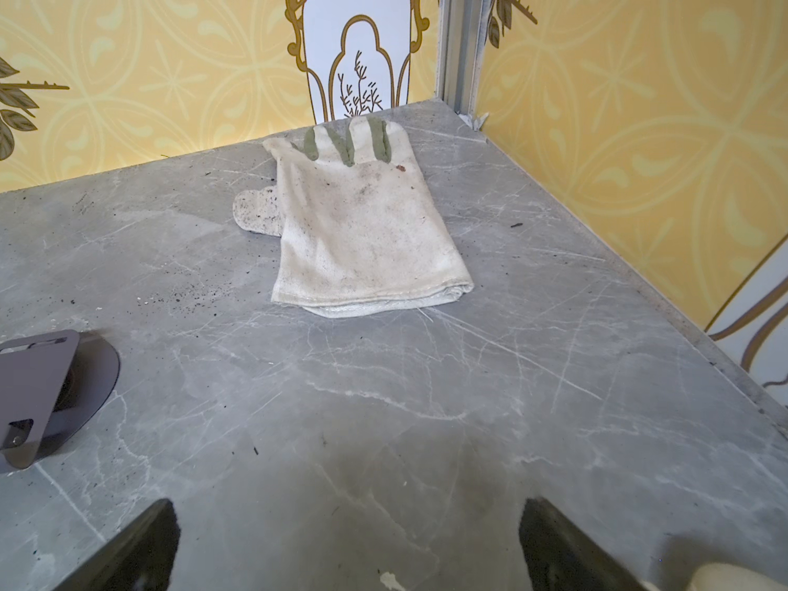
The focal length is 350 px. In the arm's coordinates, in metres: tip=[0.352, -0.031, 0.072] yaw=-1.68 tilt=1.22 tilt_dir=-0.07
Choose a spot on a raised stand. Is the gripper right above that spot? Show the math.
Raised stand: pixel (13, 397)
Going straight down, the gripper lands at: (363, 572)
Error right in the picture ≈ -0.197 m
Error up in the picture ≈ 0.078 m
Picture right, in the arm's axes = (cos(yaw), sin(yaw)) = (cos(-1.68), sin(-1.68)) = (-0.109, -0.994)
Picture up, in the arm's axes = (-sin(yaw), cos(yaw)) = (0.994, -0.109)
Move = error right × picture right + error up × picture up = -0.197 × (-0.109, -0.994) + 0.078 × (0.994, -0.109) = (0.099, 0.187) m
Goal = tip + move = (0.352, -0.031) + (0.099, 0.187) = (0.451, 0.156) m
Length of the move = √(0.099² + 0.187²) = 0.212 m
Lined up (within 0.02 m)? 0.212 ≥ 0.02, so no
